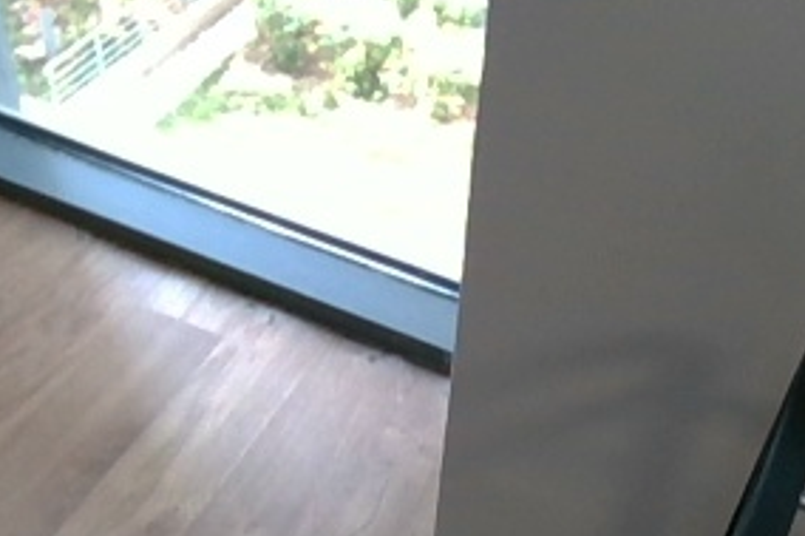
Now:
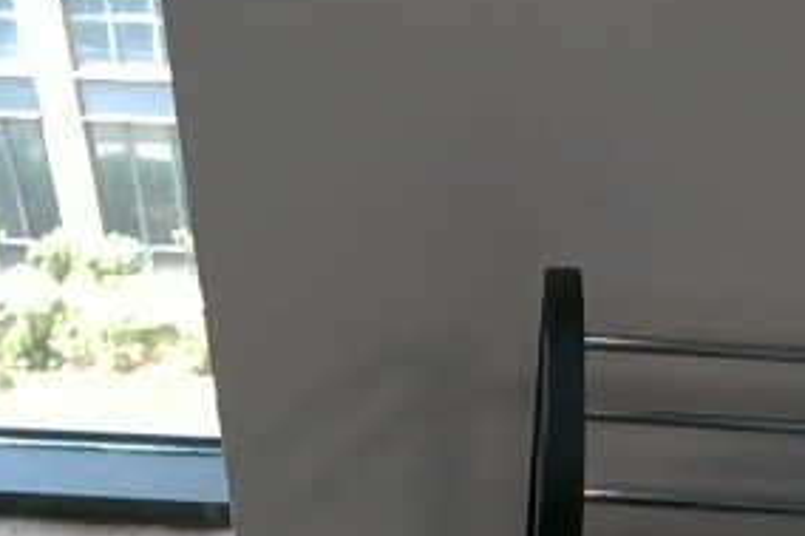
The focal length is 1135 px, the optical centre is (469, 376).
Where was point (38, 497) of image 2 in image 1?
[301, 295]
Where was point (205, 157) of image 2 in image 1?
[500, 104]
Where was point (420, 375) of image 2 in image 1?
[656, 367]
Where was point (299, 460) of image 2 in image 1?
[519, 399]
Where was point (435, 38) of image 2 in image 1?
[765, 57]
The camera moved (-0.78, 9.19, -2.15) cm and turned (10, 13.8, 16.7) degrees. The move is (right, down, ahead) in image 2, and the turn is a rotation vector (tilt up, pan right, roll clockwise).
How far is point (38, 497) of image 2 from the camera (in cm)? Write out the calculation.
Same point in image 1: (301, 295)
Lens distortion: small
With the camera's turn undone = (301, 295) rotated by (-10, -13.8, -16.7) degrees = (19, 591)
Disparity in y = 591 − 497 = 94 px
Pixels from centre = 591 − 376 = 215 px
Depth = (focal length × move down − pixels from centre × move ahead) / disparity = (1135 × 9.19 − 215 × (-2.15)) / 94 = (10430.65 − (-462.25)) / 94 = 10892.9 / 94 = 115.9 cm
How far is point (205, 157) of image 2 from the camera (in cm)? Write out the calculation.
Same point in image 1: (500, 104)
Lens distortion: small
With the camera's turn undone = (500, 104) rotated by (-10, -13.8, -16.7) degrees = (177, 343)
Disparity in y = 343 − 157 = 186 px
Pixels from centre = 343 − 376 = -33 px
Depth = (focal length × move down − pixels from centre × move ahead) / disparity = (1135 × 9.19 − (-33) × (-2.15)) / 186 = (10430.65 − 70.95) / 186 = 10359.7 / 186 = 55.7 cm
